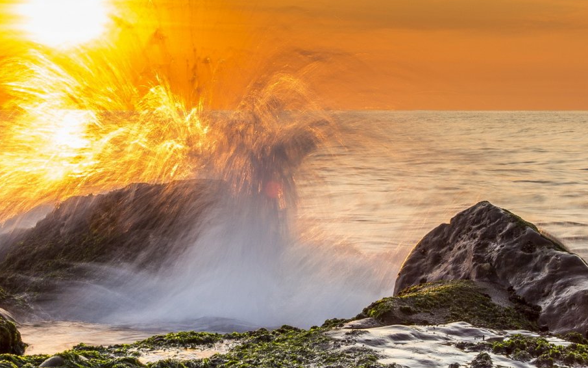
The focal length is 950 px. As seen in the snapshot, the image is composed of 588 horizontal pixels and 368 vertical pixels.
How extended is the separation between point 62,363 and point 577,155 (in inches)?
1461

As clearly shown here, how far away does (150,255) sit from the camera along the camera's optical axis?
11846 millimetres

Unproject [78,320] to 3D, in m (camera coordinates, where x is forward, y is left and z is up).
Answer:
(10.34, 2.33, -1.49)

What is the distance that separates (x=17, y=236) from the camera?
1262 cm

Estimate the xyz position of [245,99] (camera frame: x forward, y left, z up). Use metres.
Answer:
(13.26, 0.67, 1.17)

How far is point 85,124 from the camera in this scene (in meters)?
14.9

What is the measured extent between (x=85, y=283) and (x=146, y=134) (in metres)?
3.63

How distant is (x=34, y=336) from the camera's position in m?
9.42

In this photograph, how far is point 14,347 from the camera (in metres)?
7.22

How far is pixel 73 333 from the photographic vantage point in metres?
9.68

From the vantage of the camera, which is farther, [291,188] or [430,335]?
[291,188]

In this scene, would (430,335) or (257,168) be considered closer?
(430,335)

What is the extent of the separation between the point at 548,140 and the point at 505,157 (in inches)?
619

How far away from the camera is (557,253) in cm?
863

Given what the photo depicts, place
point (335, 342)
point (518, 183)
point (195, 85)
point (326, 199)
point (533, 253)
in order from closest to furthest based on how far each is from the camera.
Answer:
point (335, 342) < point (533, 253) < point (195, 85) < point (326, 199) < point (518, 183)

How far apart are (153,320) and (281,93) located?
416cm

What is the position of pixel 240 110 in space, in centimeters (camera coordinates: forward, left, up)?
(1337, 75, 102)

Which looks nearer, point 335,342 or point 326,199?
point 335,342

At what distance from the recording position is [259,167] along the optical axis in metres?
13.0

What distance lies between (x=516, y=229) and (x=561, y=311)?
136 centimetres

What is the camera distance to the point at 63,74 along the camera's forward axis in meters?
14.8

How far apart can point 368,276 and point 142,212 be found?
3.10 metres

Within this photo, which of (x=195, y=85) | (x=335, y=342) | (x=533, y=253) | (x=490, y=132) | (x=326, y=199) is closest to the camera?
(x=335, y=342)
